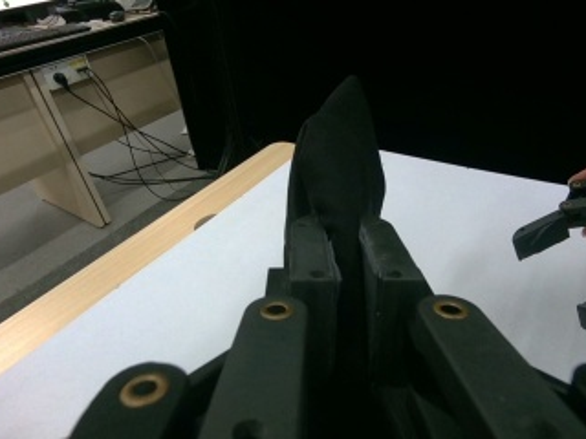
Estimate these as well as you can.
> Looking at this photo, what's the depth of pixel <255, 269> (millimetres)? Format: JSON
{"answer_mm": 436}
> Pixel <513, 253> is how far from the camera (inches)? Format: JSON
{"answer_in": 15.9}
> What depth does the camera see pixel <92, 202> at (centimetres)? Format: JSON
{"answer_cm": 167.1}
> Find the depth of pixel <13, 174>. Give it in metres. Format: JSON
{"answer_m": 1.423}
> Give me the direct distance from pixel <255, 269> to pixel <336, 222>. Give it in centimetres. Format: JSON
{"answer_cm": 33.4}
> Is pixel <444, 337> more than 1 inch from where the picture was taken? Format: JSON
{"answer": true}
